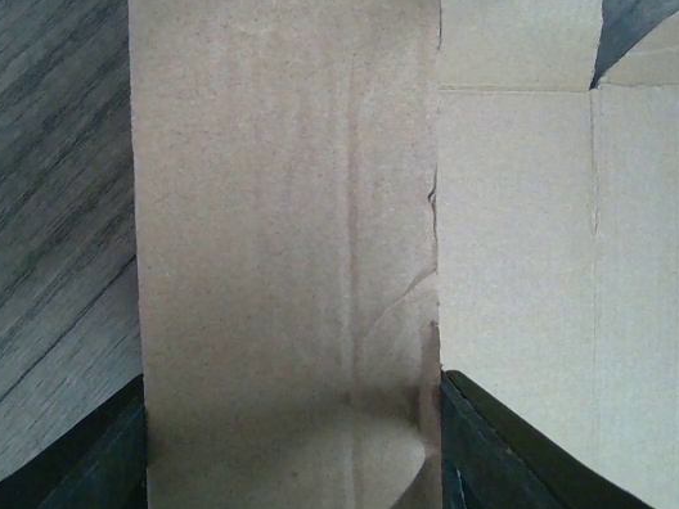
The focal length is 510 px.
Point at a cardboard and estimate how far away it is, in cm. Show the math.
Position in the image: (284, 21)
Edge pixels: (136, 212), (431, 212)
Size in pixels = 431 - 136 = 295 px
Real size ~ 4.4 cm
Depth = focal length * real size / size in pixels = 510 * 4.4 / 295 = 7.6 cm
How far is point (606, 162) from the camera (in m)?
0.200
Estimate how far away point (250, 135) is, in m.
0.073
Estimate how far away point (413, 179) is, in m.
0.077
